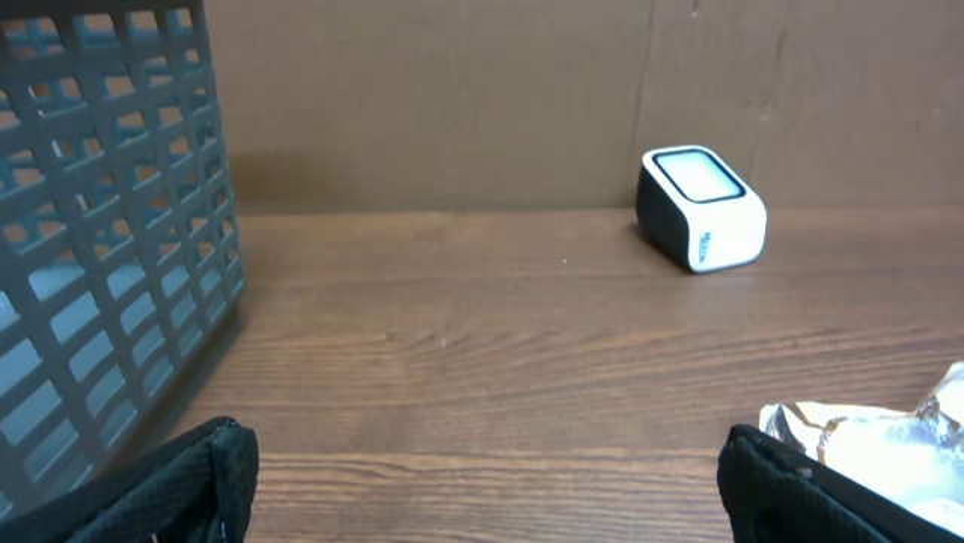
**Question:** fingers to the grey slatted basket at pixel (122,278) how far
**Answer:** 0.253 meters from the fingertips.

